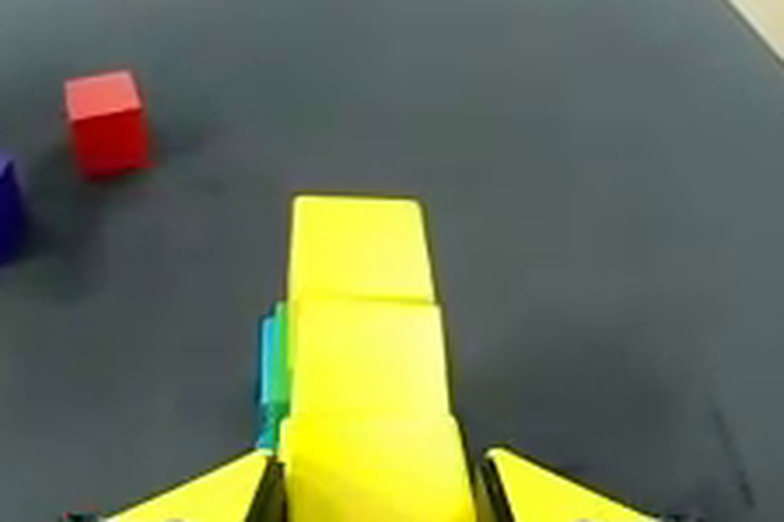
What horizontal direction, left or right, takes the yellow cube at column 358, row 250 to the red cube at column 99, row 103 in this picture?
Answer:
Left.
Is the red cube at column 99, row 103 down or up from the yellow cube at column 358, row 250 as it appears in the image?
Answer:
Up.
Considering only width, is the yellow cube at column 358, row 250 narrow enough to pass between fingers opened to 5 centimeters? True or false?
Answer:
True.
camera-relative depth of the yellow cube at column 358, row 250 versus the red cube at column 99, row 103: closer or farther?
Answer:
Closer.
